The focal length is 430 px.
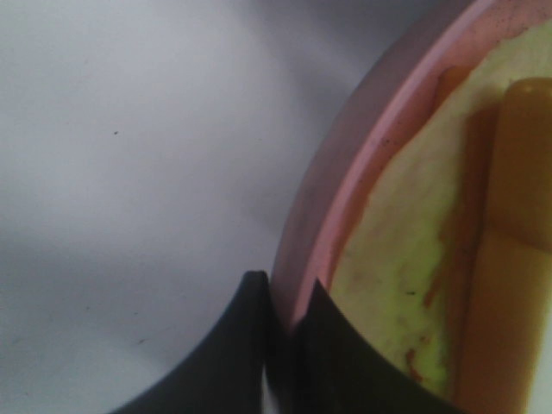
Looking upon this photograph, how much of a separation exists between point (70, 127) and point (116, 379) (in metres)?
0.149

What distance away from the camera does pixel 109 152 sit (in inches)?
8.49

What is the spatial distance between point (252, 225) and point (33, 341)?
0.434 ft

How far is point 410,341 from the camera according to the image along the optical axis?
142mm

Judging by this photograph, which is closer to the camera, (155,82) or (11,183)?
(11,183)

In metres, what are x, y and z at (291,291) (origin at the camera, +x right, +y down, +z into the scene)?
(0.003, 0.023, 0.097)

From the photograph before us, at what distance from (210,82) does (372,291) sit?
5.82 inches

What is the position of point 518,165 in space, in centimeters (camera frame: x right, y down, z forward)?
(6.5, -0.7, 11.6)

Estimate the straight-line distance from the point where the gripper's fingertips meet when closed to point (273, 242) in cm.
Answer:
16.5

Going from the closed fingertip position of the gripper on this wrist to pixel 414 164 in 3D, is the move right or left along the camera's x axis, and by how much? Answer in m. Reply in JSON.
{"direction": "right", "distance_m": 0.040}

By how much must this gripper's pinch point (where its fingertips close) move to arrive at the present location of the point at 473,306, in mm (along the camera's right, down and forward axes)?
(59, 4, 11)

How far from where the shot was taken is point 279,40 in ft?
0.813

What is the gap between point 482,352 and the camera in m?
0.128

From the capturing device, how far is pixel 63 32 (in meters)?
0.192

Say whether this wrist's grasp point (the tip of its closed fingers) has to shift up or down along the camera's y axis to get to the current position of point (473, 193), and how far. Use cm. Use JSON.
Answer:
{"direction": "up", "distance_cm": 3.0}

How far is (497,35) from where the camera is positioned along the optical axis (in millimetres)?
122

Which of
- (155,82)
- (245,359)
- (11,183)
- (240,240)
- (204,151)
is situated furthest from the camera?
(240,240)

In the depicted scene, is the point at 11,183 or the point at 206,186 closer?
the point at 11,183

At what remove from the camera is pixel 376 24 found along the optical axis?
28.1 cm

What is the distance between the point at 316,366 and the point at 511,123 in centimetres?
8.6

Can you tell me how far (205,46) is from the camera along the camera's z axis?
0.226 metres

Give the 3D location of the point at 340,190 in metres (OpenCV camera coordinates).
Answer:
(0.014, 0.000, 0.095)

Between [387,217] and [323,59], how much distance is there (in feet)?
0.533

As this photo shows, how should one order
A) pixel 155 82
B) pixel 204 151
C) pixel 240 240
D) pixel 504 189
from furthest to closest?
pixel 240 240, pixel 204 151, pixel 155 82, pixel 504 189

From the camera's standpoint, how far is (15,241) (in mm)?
205

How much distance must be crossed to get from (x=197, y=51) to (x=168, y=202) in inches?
3.24

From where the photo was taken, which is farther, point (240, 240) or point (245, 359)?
point (240, 240)
